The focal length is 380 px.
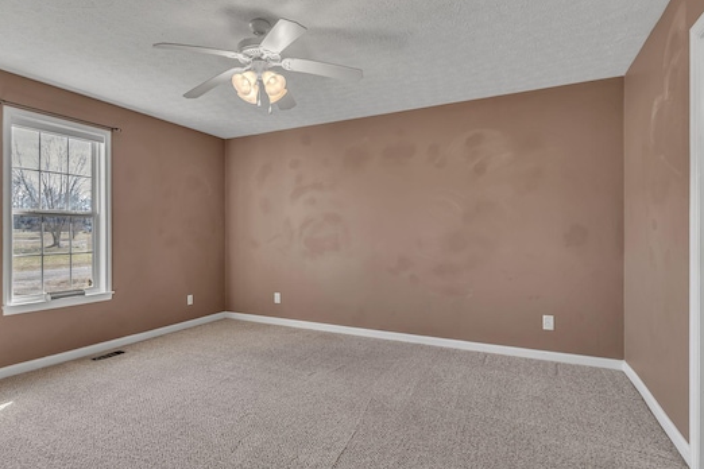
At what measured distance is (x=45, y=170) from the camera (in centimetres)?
323

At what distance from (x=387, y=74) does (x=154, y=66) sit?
6.13 ft

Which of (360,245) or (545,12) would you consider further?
(360,245)

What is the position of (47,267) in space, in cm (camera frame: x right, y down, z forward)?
(-275, 30, 323)

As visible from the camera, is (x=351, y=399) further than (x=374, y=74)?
No

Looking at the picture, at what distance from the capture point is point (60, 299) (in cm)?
326

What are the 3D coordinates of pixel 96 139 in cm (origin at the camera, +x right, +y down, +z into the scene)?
(-255, -95, 361)

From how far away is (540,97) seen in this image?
3.64m

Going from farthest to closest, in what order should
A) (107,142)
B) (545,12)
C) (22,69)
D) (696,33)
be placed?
(107,142) > (22,69) > (545,12) > (696,33)

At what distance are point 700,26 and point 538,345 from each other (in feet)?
8.76

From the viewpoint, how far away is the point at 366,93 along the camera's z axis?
142 inches

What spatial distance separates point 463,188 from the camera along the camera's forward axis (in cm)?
390

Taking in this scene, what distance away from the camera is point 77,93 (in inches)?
134

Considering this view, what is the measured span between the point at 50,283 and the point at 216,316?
81.2 inches

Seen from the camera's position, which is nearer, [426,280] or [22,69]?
[22,69]

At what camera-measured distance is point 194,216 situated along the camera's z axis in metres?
4.69

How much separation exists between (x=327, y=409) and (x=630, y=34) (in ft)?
10.4

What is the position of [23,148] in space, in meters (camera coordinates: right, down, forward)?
(-2.83, -0.74, 3.07)

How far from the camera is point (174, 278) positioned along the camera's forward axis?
14.5ft

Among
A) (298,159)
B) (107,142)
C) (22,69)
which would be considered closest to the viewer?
(22,69)

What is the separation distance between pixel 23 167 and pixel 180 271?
1898mm

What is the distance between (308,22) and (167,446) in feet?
8.52

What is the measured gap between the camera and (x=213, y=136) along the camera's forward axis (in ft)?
16.3
